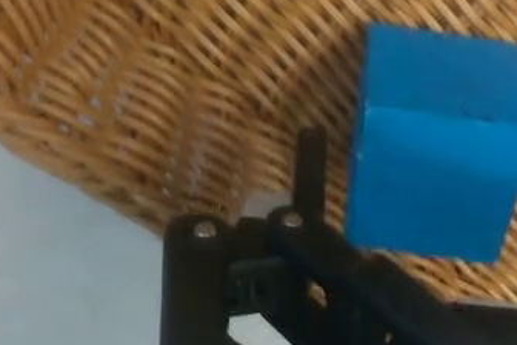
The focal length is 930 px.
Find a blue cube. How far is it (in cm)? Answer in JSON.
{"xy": [448, 116], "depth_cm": 22.8}
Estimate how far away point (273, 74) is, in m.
0.30
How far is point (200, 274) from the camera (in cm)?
17.3
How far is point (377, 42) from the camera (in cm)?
25.7
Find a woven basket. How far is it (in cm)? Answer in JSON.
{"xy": [150, 56], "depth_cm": 29.0}
